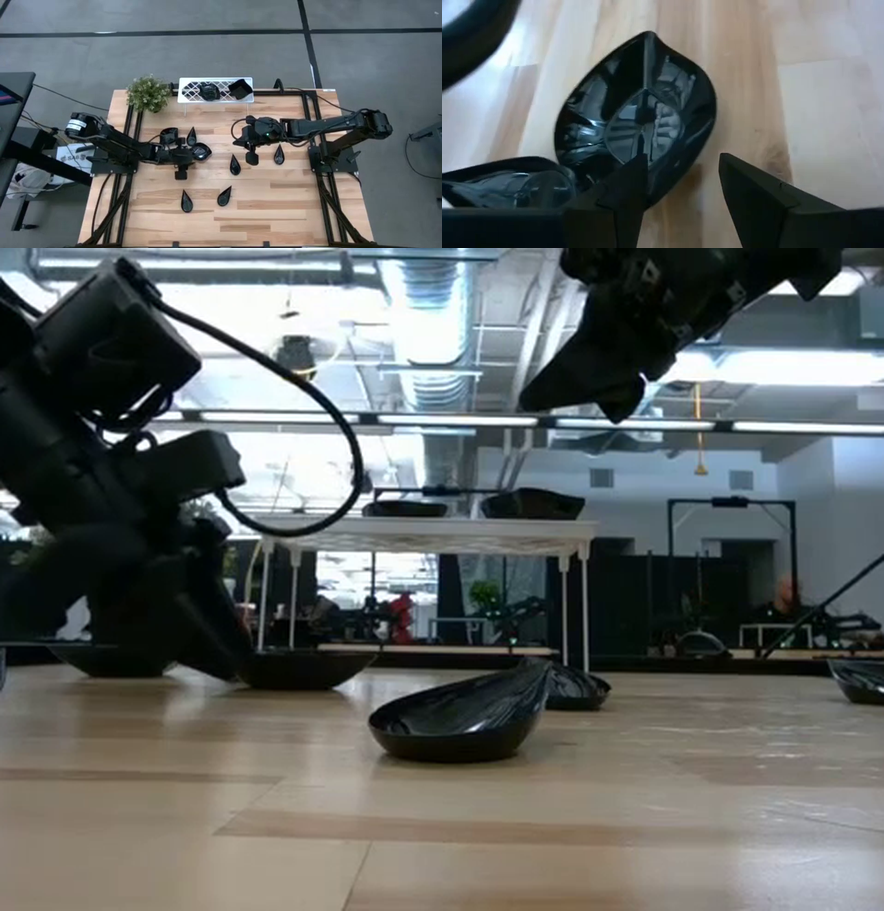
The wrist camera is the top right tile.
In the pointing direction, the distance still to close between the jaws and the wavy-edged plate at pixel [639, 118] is 3.1 cm.
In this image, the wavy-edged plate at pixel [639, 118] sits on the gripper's left.
